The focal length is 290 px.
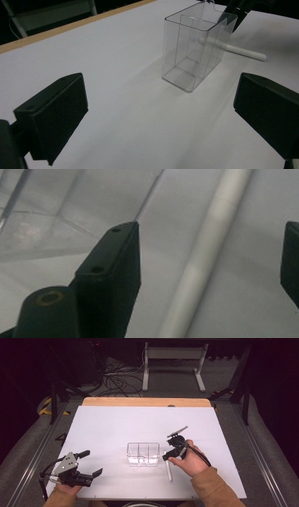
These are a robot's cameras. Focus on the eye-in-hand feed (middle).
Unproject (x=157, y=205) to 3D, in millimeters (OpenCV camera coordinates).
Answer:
(5, -26, 151)

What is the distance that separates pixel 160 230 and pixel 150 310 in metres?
0.042

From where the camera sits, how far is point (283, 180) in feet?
0.436

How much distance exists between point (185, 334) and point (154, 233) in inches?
2.14

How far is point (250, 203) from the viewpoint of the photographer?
0.452ft

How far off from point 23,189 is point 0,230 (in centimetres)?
1.2

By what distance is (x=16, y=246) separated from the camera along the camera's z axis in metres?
0.084

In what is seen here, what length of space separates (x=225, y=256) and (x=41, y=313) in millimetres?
99

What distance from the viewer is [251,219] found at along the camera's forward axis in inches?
5.43

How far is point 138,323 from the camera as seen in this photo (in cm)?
15.6

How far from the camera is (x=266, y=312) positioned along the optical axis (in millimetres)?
138

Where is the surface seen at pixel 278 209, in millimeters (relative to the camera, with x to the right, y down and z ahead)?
(64, -22, 134)

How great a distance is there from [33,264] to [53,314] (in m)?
0.116

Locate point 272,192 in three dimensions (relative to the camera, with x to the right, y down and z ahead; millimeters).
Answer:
(61, -30, 135)

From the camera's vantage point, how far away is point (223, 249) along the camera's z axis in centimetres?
14.2

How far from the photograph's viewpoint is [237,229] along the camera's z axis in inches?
5.52

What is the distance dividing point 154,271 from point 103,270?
0.081 m

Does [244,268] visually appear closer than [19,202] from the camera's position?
No

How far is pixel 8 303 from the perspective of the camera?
6.95 inches

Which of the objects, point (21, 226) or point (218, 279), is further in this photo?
point (218, 279)

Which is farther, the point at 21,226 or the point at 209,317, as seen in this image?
the point at 209,317
